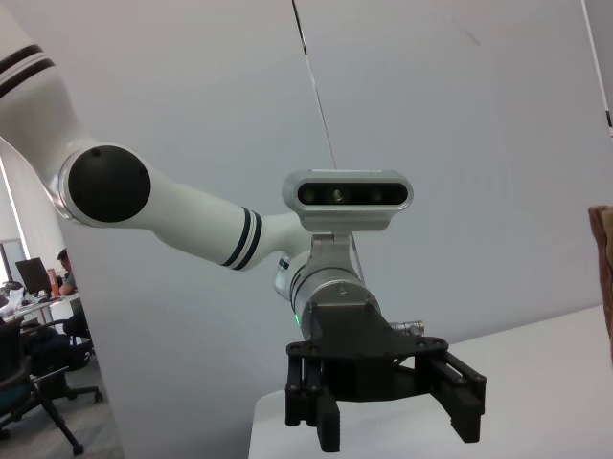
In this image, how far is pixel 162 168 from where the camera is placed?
83.6 centimetres

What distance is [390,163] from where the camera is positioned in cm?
85.4

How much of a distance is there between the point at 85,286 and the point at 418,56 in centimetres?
58.0

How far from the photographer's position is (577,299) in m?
0.878

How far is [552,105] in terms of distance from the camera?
0.861 meters

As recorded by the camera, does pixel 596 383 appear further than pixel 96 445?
No

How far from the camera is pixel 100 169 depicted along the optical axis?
0.439 meters

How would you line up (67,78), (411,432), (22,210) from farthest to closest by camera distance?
(22,210)
(67,78)
(411,432)

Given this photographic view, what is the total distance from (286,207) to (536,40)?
0.439 meters

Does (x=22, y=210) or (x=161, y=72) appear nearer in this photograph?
(x=161, y=72)

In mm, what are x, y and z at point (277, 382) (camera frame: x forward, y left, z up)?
(853, 52, -224)

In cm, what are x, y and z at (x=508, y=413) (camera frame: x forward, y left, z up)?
(58.0, -19.3, -18.2)

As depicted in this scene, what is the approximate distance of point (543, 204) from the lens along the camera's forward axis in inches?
34.20

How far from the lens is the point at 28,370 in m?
2.898

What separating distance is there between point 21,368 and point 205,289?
2.426 metres

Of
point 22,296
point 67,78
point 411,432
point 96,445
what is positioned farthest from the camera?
point 22,296

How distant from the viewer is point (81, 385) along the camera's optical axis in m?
4.045

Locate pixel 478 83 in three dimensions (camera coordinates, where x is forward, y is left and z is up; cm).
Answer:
(85.4, -24.2, 21.6)

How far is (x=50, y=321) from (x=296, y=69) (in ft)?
14.452

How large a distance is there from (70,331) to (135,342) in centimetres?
375.7

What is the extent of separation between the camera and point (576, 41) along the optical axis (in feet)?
2.810

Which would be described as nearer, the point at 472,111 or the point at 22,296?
the point at 472,111

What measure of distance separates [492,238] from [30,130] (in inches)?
25.68
